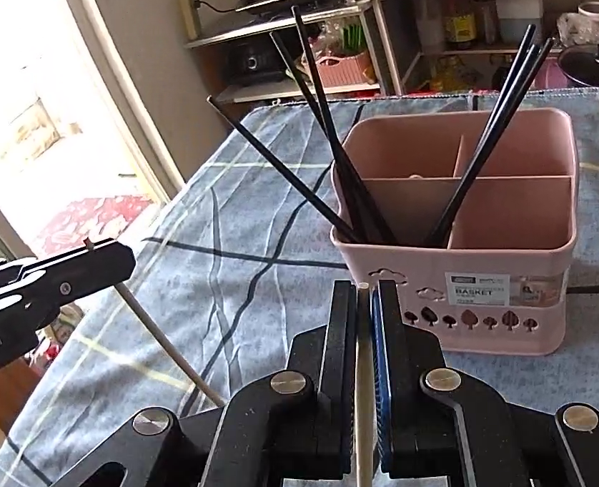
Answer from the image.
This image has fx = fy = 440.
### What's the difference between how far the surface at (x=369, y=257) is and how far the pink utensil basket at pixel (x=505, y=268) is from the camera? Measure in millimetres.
approx. 40 mm

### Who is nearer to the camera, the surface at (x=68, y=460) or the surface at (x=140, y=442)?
the surface at (x=140, y=442)

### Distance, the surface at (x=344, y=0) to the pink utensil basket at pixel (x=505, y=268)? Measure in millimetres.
approx. 1218 mm

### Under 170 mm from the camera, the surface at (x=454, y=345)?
nope

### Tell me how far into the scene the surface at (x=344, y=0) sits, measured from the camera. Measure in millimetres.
approx. 1186 mm

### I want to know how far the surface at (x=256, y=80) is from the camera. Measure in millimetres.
approx. 1595 mm

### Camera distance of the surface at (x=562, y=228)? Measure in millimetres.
approx. 235 mm

